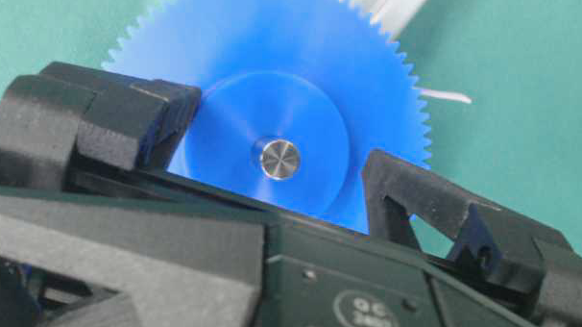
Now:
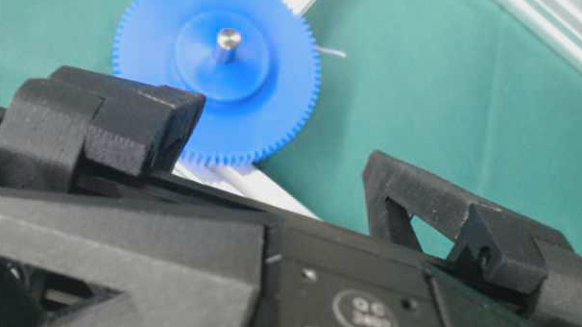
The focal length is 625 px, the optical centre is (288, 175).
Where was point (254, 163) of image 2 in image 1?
hidden
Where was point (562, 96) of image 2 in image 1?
out of view
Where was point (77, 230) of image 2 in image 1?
moved
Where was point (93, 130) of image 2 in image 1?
moved
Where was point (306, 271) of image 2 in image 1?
moved
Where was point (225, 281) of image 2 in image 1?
moved
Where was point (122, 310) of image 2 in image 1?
moved
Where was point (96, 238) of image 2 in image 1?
moved
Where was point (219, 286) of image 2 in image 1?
moved
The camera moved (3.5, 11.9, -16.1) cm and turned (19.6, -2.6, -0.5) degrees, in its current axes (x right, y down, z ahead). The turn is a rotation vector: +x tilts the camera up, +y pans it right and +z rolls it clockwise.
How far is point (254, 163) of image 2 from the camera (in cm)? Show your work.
In image 1: hidden, so can't triangulate
Depth ≈ 37.1 cm
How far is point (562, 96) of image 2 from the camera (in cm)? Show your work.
In image 1: out of view, so can't triangulate
Depth ≈ 41.2 cm
